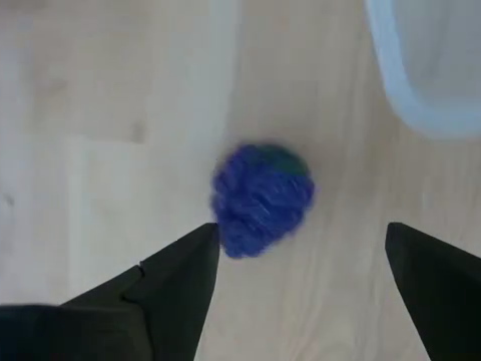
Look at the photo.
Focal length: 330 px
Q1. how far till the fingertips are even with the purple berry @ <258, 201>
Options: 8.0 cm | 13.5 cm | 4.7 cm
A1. 4.7 cm

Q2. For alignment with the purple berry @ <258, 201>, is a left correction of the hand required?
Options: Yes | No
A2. Yes

